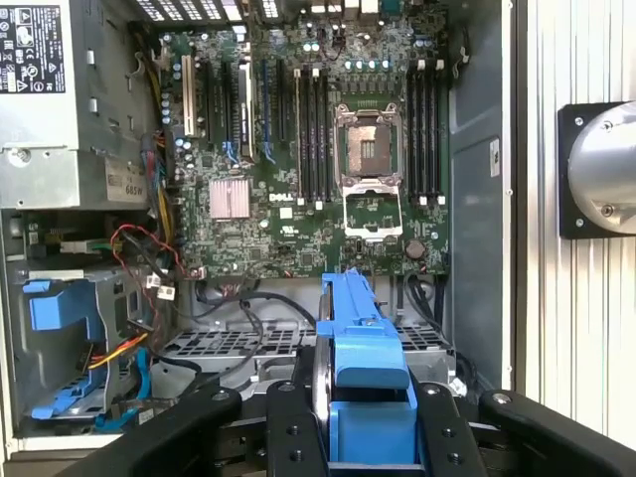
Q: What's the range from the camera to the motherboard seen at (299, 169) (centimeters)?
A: About 44.2 centimeters.
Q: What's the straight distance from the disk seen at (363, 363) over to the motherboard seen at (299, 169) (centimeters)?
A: About 36.2 centimeters.
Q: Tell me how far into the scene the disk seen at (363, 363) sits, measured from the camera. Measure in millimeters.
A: About 100 millimeters.
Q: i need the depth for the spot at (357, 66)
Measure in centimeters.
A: About 43.0 centimeters.
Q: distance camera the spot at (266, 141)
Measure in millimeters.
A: About 429 millimeters.
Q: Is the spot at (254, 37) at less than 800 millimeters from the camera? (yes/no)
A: Yes.
